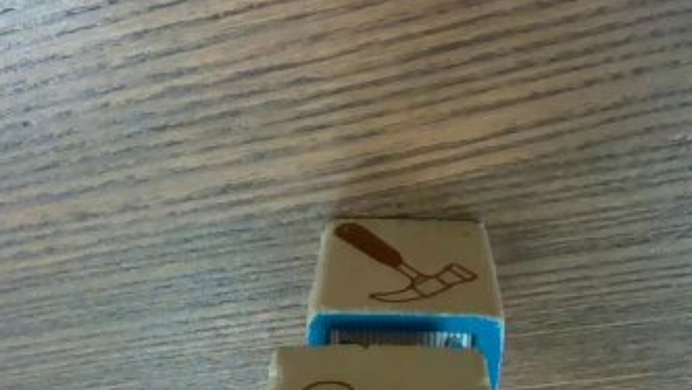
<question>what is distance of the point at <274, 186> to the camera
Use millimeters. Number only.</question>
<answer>125</answer>
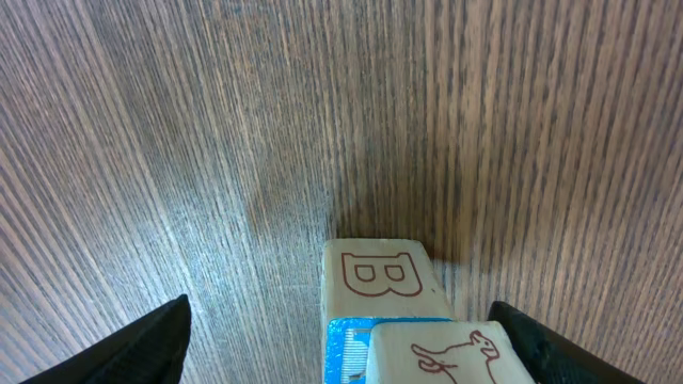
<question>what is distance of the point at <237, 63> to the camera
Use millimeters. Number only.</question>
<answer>86</answer>
